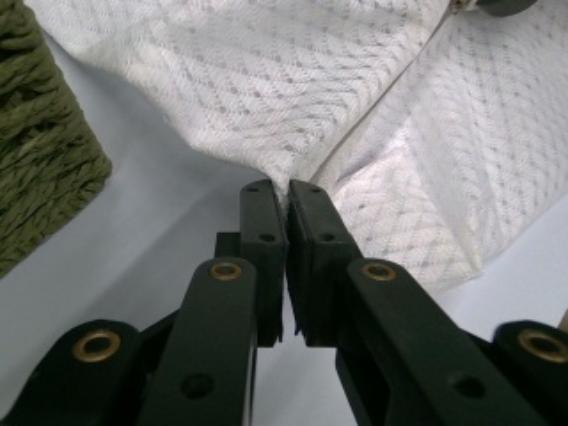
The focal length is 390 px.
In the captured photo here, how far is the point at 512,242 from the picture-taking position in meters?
0.16

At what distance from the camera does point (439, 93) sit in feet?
0.54

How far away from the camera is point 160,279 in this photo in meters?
0.12

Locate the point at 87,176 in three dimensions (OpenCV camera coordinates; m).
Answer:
(-0.057, -0.011, 0.108)

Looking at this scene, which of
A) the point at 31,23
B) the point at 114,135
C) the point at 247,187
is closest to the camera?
the point at 31,23

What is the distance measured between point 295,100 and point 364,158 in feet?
0.11

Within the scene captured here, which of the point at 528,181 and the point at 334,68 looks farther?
the point at 528,181

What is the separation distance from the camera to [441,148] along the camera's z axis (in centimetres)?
15.7

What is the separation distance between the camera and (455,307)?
0.14 meters

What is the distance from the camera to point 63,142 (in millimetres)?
87

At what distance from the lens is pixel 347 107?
0.13 m

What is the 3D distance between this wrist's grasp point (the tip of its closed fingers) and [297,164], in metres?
0.02

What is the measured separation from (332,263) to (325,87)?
7.9cm

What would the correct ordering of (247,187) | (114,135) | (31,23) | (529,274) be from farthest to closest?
(529,274) > (114,135) > (247,187) > (31,23)

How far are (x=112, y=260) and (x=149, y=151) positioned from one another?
40 mm

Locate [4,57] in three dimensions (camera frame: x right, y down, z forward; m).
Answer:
(-0.046, -0.026, 0.060)

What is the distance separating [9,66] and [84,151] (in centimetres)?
3.8

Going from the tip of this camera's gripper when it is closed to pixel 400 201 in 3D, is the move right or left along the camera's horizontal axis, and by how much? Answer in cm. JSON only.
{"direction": "right", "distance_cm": 4.0}

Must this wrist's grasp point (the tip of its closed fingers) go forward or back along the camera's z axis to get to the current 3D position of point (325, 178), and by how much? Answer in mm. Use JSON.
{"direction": "forward", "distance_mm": 22}

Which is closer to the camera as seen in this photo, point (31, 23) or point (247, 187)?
point (31, 23)

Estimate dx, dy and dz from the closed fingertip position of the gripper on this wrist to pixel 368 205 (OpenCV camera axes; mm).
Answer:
(28, -5, 24)

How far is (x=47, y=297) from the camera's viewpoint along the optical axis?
0.11 m

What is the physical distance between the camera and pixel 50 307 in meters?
0.11

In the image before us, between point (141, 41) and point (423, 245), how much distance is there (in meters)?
0.11

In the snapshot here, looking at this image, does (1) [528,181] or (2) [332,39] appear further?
(1) [528,181]

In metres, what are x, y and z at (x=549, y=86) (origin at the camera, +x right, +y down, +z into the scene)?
(0.118, -0.057, 0.180)
